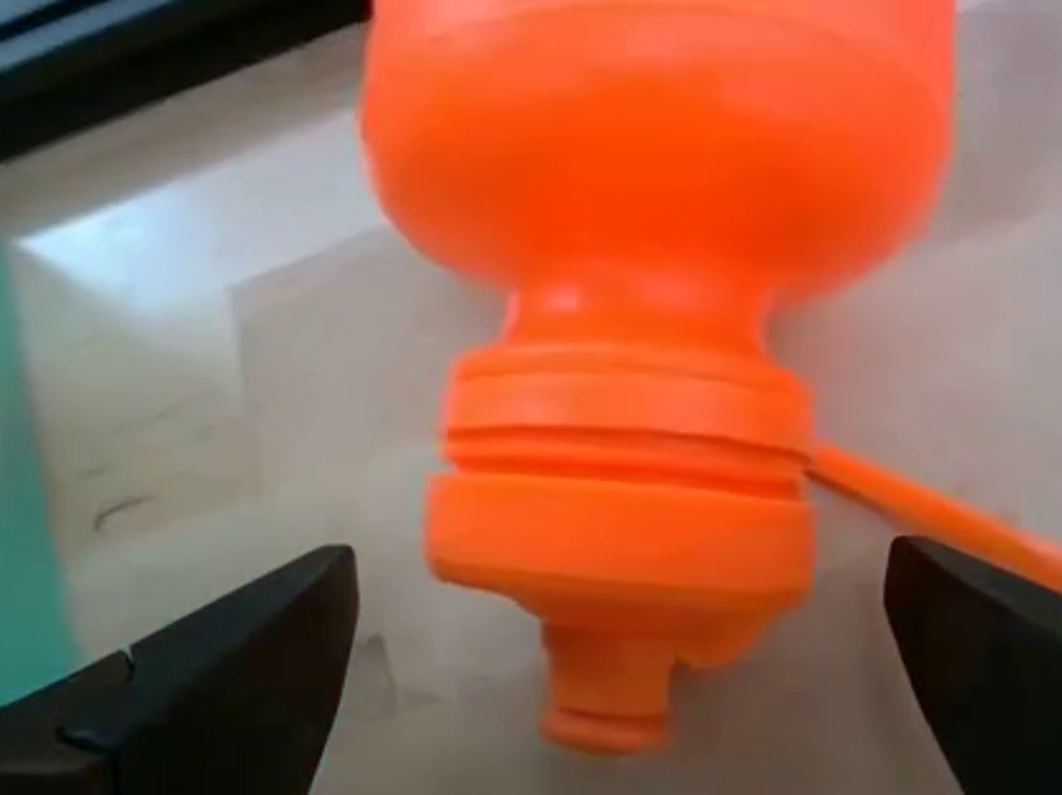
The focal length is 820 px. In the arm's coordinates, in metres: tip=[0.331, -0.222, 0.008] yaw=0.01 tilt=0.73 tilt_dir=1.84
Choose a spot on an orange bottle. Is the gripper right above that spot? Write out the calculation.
Orange bottle: pixel (650, 300)
Where the gripper would land: (642, 592)
Offset right in the image ~ 0.005 m
Offset up in the image ~ 0.027 m
Image right, in the arm's axes = (cos(yaw), sin(yaw)) = (cos(0.01), sin(0.01)) = (1.000, 0.010)
Image up, in the arm's axes = (-sin(yaw), cos(yaw)) = (-0.010, 1.000)
Move = offset right * image right + offset up * image up = 0.005 * (1.000, 0.010) + 0.027 * (-0.010, 1.000) = (0.005, 0.027) m
Goal = tip + move = (0.331, -0.222) + (0.005, 0.027) = (0.336, -0.195) m
Length of the move = sqrt(0.005**2 + 0.027**2) = 0.027 m
Lined up (within 0.02 m)? 0.027 >= 0.02, so no
